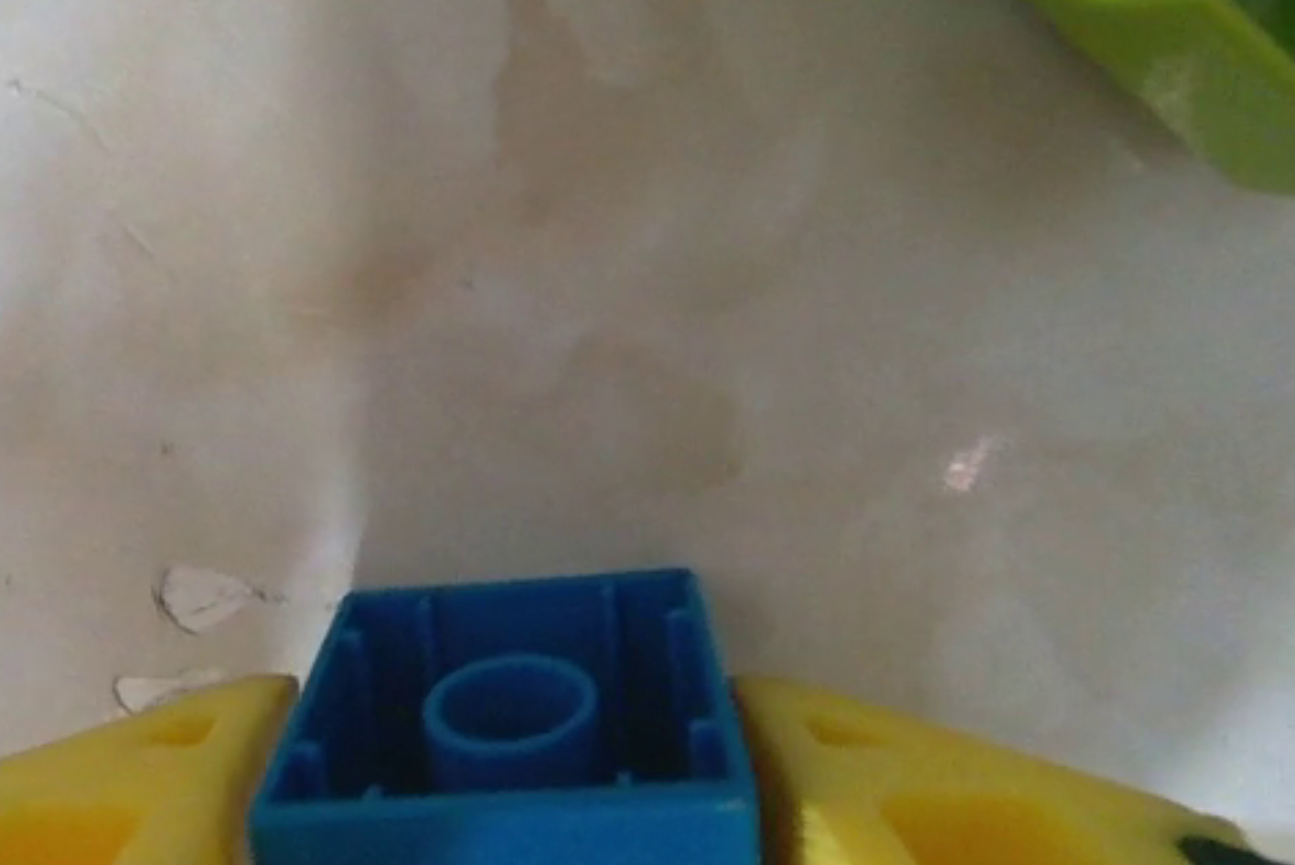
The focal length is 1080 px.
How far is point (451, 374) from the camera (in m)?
0.093
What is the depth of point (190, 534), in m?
0.097
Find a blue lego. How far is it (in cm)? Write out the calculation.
Location: (492, 803)
Edge pixels: (267, 770), (750, 770)
Span in the image = 750 - 267 = 483 px
Actual span ≈ 3.2 cm
Depth = focal length × actual span / span in the image = 1080 × 3.2 / 483 = 7.2 cm
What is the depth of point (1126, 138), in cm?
8.6
